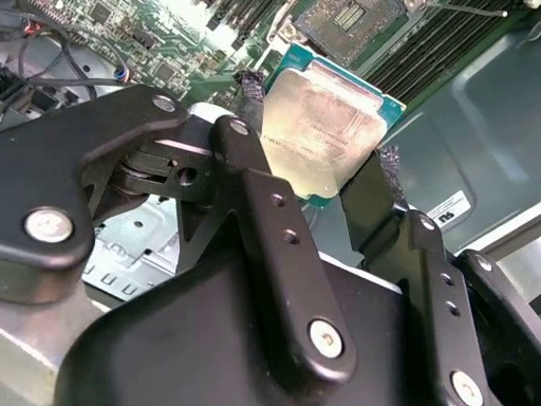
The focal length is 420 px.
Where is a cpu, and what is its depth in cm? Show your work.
Position in the image: (330, 121)
Edge pixels: (265, 92), (365, 160)
Size in pixels = √((365 - 265)² + (160 - 92)²) = 121 px
Physical size ≈ 4.3 cm
Depth = focal length · physical size / size in pixels = 420 · 4.3 / 121 = 14.9 cm
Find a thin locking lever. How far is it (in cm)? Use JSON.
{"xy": [465, 11], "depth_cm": 28.0}
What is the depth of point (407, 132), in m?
0.32
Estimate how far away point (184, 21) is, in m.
0.29
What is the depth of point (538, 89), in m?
0.24
